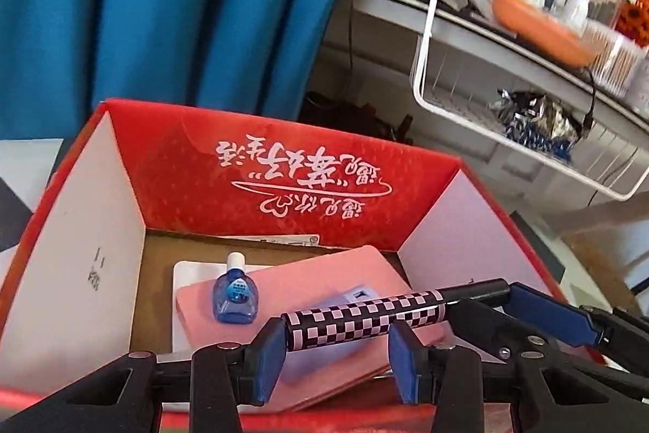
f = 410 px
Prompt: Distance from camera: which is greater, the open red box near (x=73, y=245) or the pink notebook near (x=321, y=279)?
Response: the pink notebook

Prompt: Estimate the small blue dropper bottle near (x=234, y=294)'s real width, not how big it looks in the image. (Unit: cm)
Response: 2.8cm

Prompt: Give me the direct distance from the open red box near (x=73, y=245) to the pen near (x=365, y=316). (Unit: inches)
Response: 6.1in

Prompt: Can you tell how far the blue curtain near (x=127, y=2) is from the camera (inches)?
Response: 11.3in

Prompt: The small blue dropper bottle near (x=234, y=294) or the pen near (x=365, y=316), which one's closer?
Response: the pen

